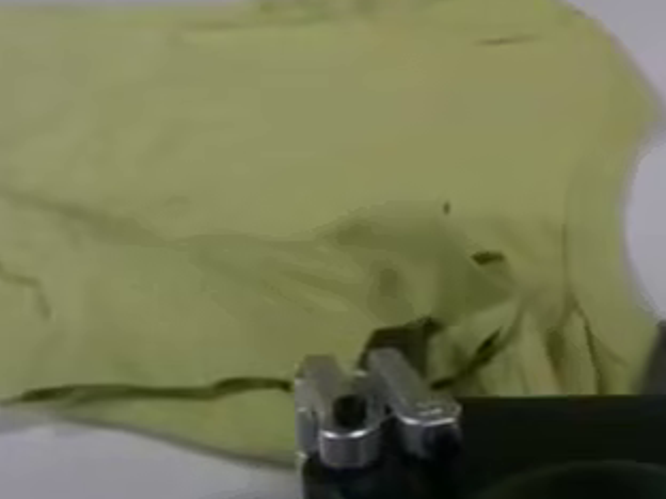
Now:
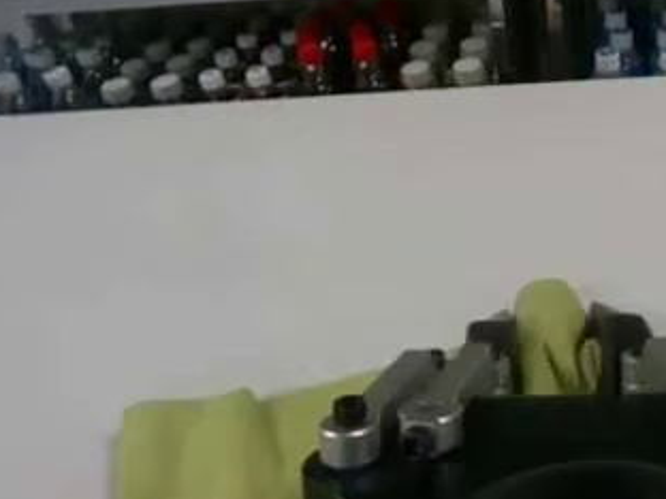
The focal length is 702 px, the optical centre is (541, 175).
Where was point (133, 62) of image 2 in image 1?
out of view
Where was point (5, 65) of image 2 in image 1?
out of view
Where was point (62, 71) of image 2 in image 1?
out of view
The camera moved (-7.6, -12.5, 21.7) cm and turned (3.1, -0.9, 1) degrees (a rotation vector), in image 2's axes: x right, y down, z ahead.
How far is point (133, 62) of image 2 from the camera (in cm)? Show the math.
Match in image 1: out of view, so can't triangulate
Depth by eye ≈ 92.3 cm
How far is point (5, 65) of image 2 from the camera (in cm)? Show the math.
Match in image 1: out of view, so can't triangulate
Depth by eye ≈ 95.2 cm
